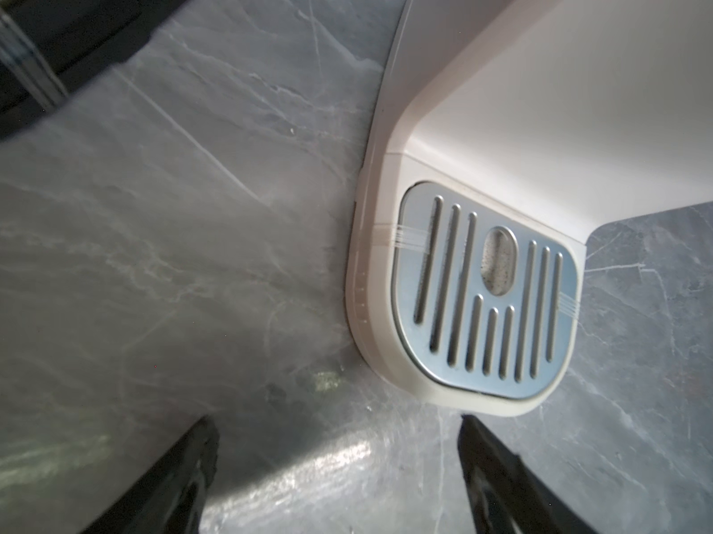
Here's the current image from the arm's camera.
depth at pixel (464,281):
0.124 m
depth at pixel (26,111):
0.086 m
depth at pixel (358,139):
0.133 m
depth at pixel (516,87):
0.091 m
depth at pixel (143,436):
0.094 m
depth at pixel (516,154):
0.121 m
